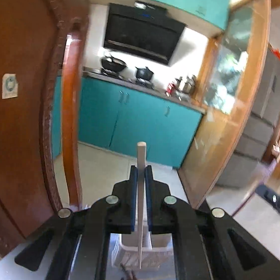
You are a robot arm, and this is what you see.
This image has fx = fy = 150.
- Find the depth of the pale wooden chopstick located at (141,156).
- about 11.7 centimeters
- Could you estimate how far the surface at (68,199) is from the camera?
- about 94.3 centimeters
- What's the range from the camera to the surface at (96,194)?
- about 110.7 centimeters
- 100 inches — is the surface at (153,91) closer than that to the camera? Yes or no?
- yes
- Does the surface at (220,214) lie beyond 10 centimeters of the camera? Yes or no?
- no
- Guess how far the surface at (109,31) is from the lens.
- about 150.0 centimeters
